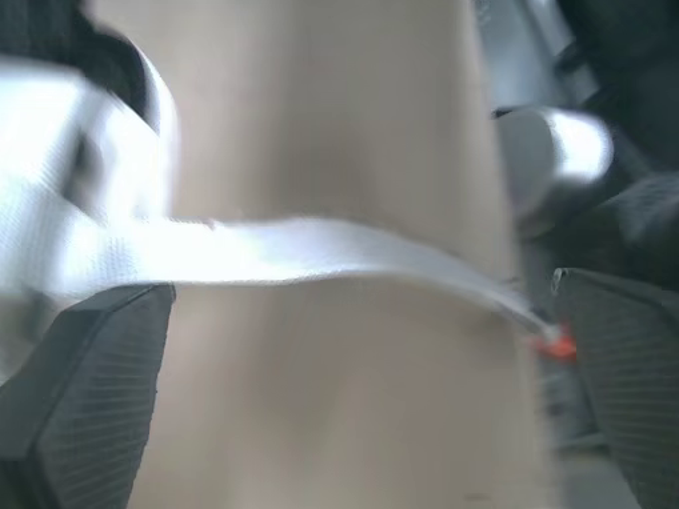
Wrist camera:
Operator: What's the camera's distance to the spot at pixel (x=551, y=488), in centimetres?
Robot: About 14.1 cm.
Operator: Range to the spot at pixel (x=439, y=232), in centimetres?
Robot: About 17.6 cm from the camera.
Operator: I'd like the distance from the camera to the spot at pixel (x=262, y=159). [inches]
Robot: It's 7.3 in away.
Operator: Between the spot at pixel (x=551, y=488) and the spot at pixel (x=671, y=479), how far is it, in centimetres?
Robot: Just about 7.8 cm.
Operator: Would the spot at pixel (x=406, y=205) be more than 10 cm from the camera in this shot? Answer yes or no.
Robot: yes
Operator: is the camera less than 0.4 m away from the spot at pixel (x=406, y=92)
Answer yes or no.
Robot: yes
